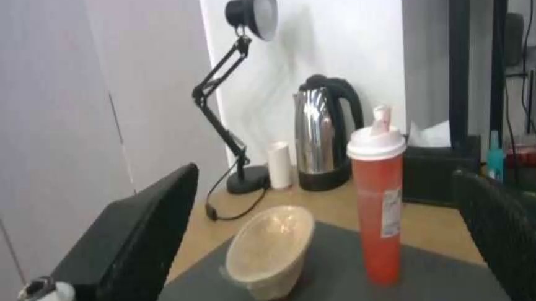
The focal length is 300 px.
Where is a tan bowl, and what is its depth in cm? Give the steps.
Location: (271, 248)
Edge pixels: (252, 296), (283, 205)
Size in the image = √((283 - 252)² + (296 - 205)²) = 96 px
Real size ≈ 18.4 cm
Depth = focal length × real size / size in the image = 300 × 18.4 / 96 = 57.5 cm
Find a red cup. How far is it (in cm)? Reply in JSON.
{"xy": [378, 211], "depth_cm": 45.9}
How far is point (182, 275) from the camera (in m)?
0.63
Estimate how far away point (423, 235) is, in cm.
60.0
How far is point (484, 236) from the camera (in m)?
0.10
